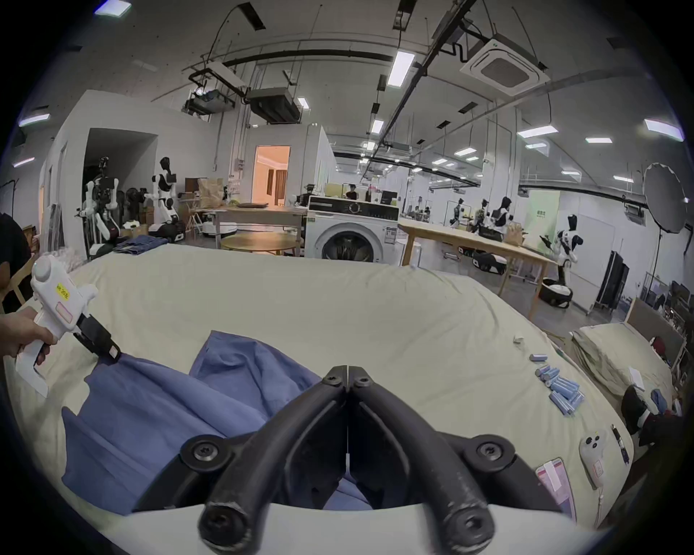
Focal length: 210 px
<question>Which is farther from the spot the photo was taken from, pixel column 262, row 375 or pixel column 371, row 244?</question>
<answer>pixel column 371, row 244</answer>
<question>Which is farther from the spot the photo was taken from, pixel column 321, row 105 or pixel column 370, row 281?</question>
<answer>pixel column 321, row 105</answer>
<question>Which is farther from the spot the photo was taken from, pixel column 222, row 259 or pixel column 358, row 211?</question>
<answer>pixel column 358, row 211</answer>
<question>is pixel column 184, row 202 closer than 7.1 ft to the camera
Write 1 for yes and 0 for no.</question>
<answer>0</answer>
<question>How far apart, point to point, are pixel column 184, row 202 and pixel column 262, row 375? Report lengths in feet.</question>
<answer>about 16.2 ft</answer>
